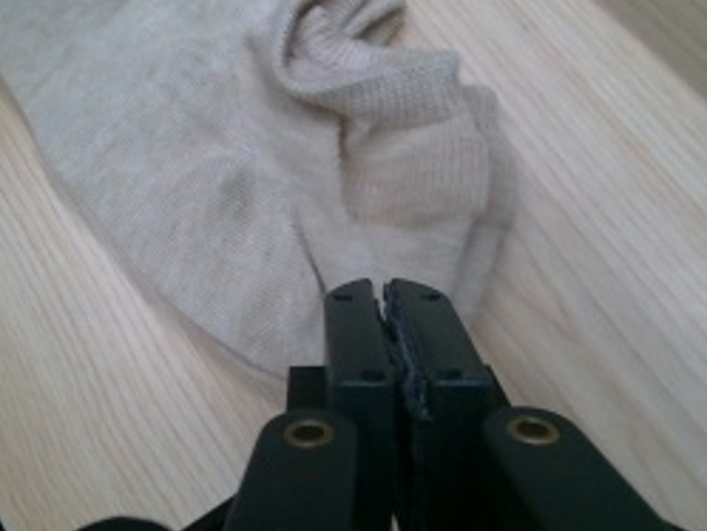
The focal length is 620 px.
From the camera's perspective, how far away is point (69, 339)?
5.30 inches

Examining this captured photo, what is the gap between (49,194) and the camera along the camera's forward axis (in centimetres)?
14.5

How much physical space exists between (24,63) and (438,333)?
138mm

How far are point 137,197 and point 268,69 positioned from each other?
42 millimetres

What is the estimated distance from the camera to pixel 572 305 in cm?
12.8

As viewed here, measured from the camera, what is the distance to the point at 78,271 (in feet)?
0.46

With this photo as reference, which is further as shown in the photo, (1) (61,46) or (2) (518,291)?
(1) (61,46)

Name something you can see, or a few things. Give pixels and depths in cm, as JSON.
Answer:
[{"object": "ribbed cuff", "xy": [393, 117], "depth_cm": 13.6}]

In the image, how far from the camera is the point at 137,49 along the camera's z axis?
153 mm

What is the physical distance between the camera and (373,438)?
0.07 m

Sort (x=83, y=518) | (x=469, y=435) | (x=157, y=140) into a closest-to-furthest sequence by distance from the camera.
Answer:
(x=469, y=435), (x=83, y=518), (x=157, y=140)

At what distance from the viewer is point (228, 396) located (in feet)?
0.42

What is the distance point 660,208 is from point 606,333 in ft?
0.10

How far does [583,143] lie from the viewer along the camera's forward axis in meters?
0.14

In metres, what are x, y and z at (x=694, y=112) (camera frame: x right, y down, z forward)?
(0.073, -0.033, 0.137)

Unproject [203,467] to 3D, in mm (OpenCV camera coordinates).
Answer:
(-31, 42, 125)

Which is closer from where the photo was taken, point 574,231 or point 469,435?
point 469,435

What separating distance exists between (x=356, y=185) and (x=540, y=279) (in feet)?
0.14
